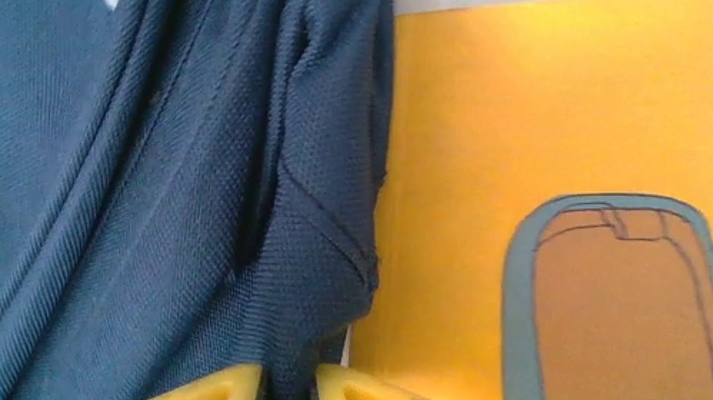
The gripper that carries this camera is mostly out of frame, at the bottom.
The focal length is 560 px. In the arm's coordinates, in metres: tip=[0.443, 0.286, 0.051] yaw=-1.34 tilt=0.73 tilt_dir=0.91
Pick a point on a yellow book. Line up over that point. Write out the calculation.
Yellow book: at (472, 146)
Spot straight below the gripper: (289, 392)
Offset right in the image ≈ 0.026 m
Offset up in the image ≈ 0.042 m
Image right, in the arm's axes = (cos(yaw), sin(yaw)) = (cos(-1.34), sin(-1.34)) = (0.229, -0.973)
Image up, in the arm's axes = (-sin(yaw), cos(yaw)) = (0.973, 0.229)
Move = offset right · image right + offset up · image up = 0.026 · (0.229, -0.973) + 0.042 · (0.973, 0.229) = (0.047, -0.016) m
New position = tip + move = (0.443, 0.286) + (0.047, -0.016) = (0.490, 0.270) m
Distance to move = √(0.047² + (-0.016)²) = 0.050 m
Already lined up (within 0.02 m)? 0.050 ≥ 0.02, so no
